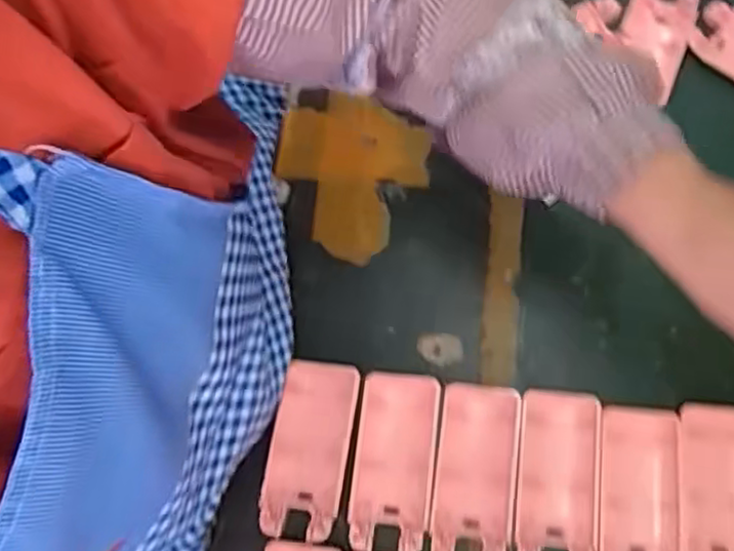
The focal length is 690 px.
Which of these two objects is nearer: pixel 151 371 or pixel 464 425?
pixel 151 371

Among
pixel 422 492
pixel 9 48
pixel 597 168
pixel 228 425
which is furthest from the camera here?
pixel 422 492

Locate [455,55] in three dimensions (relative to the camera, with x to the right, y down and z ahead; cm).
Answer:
(4.0, -9.7, 29.2)

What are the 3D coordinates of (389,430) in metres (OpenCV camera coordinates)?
(0.016, 0.089, 0.420)

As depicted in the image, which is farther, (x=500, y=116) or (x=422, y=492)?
(x=422, y=492)

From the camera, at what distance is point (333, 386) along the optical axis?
435 mm

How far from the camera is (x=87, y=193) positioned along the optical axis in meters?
0.216

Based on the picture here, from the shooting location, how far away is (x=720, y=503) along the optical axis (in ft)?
1.234

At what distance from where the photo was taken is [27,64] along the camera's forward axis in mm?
189

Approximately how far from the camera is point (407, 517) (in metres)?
0.409

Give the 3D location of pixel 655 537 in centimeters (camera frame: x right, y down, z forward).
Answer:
(16.0, 14.2, 37.7)

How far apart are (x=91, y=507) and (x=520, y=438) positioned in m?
0.239

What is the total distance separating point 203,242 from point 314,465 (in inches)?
7.77

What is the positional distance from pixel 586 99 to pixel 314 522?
278 mm

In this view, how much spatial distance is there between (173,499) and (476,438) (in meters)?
0.176

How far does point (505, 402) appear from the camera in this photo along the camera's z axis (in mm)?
406

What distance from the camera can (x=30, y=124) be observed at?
19.7cm

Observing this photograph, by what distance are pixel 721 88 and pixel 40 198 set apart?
422 millimetres

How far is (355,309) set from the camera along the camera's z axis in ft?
2.038

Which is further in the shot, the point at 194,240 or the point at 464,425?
the point at 464,425

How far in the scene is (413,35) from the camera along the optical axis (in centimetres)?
29.3

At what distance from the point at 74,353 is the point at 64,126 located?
6.7 centimetres

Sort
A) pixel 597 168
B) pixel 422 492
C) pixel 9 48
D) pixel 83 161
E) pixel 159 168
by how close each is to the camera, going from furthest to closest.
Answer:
pixel 422 492
pixel 597 168
pixel 159 168
pixel 83 161
pixel 9 48
